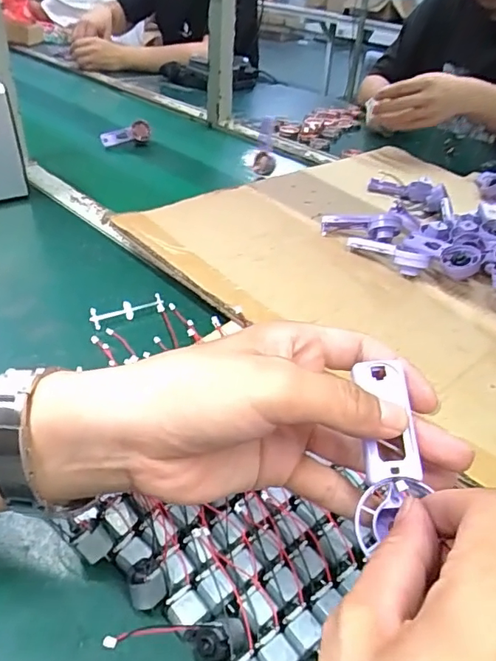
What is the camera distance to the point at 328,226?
630 millimetres

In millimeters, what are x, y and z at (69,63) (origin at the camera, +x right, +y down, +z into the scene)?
(-516, -769, 1499)

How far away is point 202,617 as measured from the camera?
0.28 metres

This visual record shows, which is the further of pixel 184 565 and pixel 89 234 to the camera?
pixel 89 234

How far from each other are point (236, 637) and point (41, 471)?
0.14m

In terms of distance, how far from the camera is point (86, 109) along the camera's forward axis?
120.1 cm

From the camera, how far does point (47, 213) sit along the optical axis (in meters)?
0.69

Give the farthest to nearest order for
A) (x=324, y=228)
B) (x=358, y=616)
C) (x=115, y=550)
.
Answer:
(x=324, y=228) > (x=115, y=550) > (x=358, y=616)

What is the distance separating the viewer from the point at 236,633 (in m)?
0.28

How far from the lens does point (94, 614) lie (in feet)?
0.96

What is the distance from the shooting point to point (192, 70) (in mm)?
1397

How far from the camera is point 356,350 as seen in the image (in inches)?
10.05

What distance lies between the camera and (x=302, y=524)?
0.33 m

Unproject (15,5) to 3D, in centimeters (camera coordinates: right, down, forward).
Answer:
(-96.5, -135.1, 216.2)

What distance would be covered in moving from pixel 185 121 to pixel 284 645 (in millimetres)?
1080

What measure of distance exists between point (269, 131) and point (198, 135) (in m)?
0.15

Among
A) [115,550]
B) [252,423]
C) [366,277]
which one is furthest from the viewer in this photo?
[366,277]

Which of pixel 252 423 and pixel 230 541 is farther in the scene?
pixel 230 541

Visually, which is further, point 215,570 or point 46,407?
point 215,570

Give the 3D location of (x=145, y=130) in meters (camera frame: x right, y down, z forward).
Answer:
(-0.187, -0.366, 0.953)

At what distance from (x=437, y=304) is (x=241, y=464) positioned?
1.242 feet

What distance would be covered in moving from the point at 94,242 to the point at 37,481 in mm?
452

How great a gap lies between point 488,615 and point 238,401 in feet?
0.34
